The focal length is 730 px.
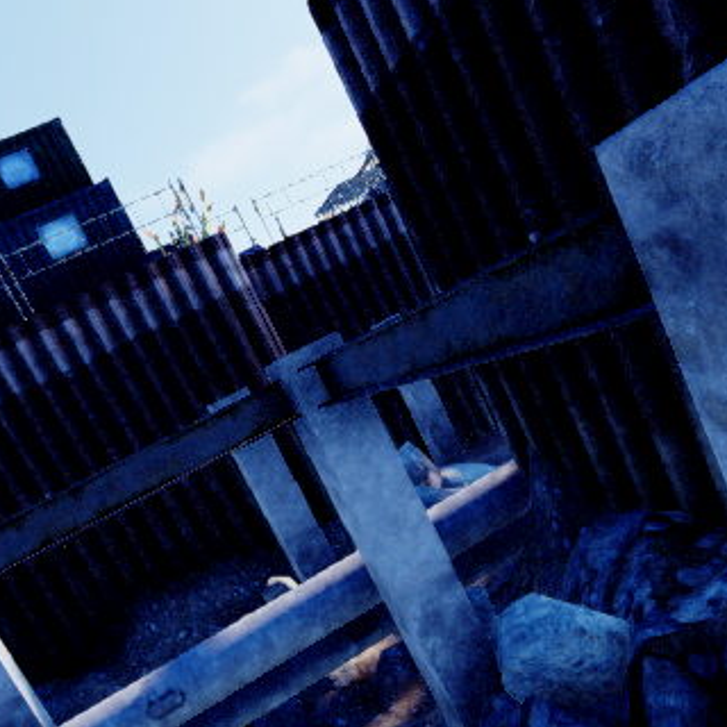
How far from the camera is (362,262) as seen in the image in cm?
2146

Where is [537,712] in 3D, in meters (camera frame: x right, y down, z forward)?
(1.37, 2.74, 5.32)

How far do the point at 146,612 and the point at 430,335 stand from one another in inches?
486

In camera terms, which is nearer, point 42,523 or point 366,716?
point 42,523

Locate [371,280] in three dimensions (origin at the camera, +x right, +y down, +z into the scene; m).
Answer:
(0.20, -2.14, 21.48)

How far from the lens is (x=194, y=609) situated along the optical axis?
1417 cm

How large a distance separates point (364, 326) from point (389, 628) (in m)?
13.1

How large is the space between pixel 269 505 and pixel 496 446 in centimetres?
1104

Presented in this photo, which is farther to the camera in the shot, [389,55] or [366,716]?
[366,716]

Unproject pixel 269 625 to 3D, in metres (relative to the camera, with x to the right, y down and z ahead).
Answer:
(-1.10, 3.04, 7.96)

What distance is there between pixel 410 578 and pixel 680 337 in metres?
4.76

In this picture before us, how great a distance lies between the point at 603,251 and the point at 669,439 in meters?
4.05

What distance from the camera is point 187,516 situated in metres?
15.3

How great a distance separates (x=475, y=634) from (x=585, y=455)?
2.25 metres

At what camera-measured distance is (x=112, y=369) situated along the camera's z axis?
1518cm

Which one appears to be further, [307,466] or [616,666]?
[307,466]

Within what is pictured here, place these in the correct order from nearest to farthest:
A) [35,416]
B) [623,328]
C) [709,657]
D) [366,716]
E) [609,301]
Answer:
[609,301], [709,657], [623,328], [366,716], [35,416]

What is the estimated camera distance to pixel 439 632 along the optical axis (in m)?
6.46

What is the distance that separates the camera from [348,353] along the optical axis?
5520 millimetres

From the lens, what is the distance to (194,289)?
15956 millimetres

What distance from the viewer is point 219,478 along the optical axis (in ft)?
51.1

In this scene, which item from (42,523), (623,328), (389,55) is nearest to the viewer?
(42,523)

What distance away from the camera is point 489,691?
6464 mm
